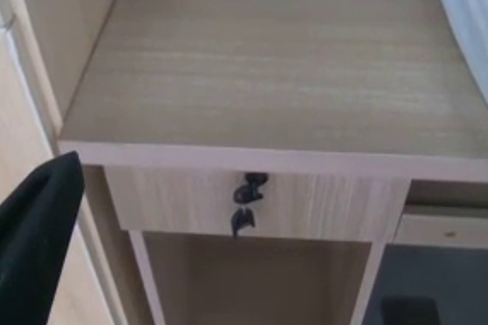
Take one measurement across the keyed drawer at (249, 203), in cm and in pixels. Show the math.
Real size ≈ 26.7 cm
Edges: (114, 197), (401, 211)
Apparent size = sqrt((401 - 114)^2 + (211 - 197)^2) = 287 px
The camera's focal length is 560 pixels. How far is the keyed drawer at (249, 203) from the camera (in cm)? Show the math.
Distance from the camera = focal length * real size / apparent size = 560 * 26.7 / 287 = 52.1 cm
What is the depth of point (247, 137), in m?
0.459
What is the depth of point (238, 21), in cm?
56.4
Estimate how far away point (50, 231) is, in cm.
11.2
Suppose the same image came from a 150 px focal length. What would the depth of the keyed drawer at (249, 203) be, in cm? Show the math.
Distance from the camera = focal length * real size / apparent size = 150 * 26.7 / 287 = 14.0 cm
